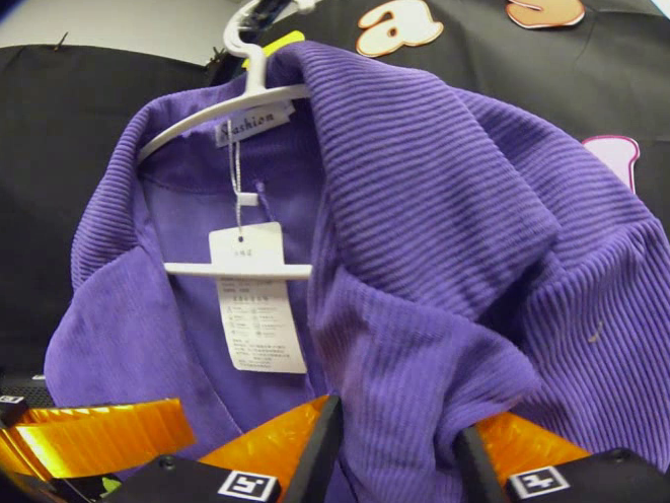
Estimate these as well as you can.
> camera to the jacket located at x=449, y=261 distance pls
95 mm
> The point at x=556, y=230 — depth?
88 mm
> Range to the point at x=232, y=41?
150 mm
